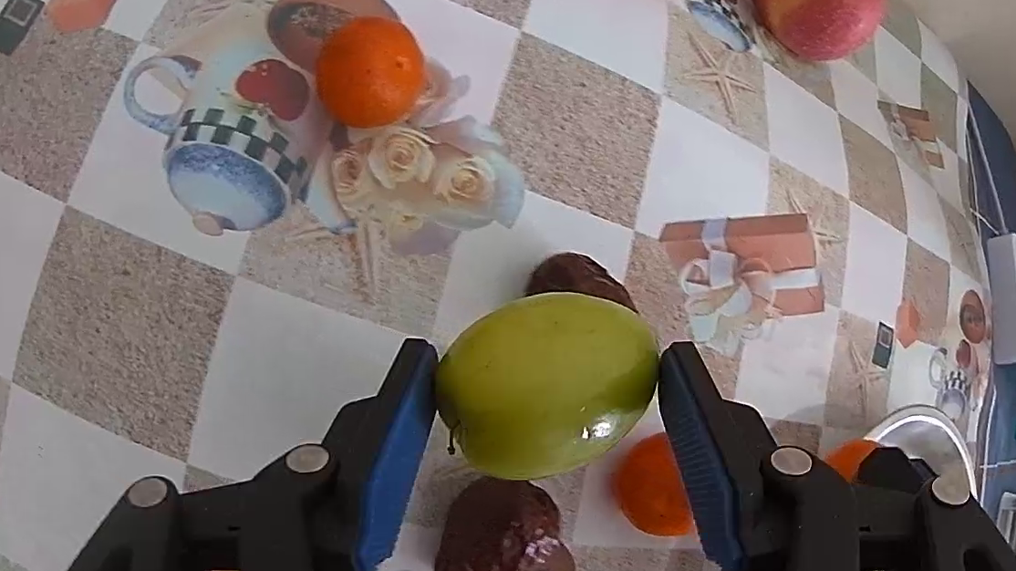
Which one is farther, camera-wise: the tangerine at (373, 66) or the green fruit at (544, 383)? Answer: the tangerine
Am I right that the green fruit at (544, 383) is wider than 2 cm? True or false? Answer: true
